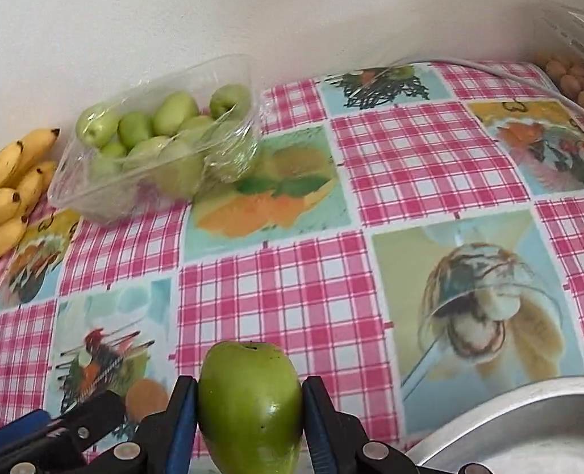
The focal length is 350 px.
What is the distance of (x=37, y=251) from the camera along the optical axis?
29.7 centimetres

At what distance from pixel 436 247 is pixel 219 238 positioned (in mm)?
141

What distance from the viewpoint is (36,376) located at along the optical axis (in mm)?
206

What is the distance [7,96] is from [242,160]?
31.8 centimetres

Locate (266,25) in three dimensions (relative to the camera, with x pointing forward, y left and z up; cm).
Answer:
(29.1, 1.7, 20.6)

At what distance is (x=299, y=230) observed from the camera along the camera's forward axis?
0.730ft

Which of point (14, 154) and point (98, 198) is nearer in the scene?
point (98, 198)

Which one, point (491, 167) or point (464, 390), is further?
point (491, 167)

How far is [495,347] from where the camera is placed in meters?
0.156

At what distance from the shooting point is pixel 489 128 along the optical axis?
0.803 ft

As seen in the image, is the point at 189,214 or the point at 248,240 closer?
the point at 248,240

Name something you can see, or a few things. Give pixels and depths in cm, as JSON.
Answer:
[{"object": "green pear-shaped fruit", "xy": [251, 418], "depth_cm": 9.2}, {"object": "metal bowl", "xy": [532, 418], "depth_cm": 11.2}]

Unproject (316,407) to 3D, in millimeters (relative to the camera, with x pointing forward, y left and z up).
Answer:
(94, -8, -50)

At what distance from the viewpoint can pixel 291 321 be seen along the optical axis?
0.191m

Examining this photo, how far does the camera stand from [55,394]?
19.4 cm

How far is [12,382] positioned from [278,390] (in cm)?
27.0

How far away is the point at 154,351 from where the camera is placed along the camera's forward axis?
7.83 inches

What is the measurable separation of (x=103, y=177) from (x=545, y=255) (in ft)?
0.988
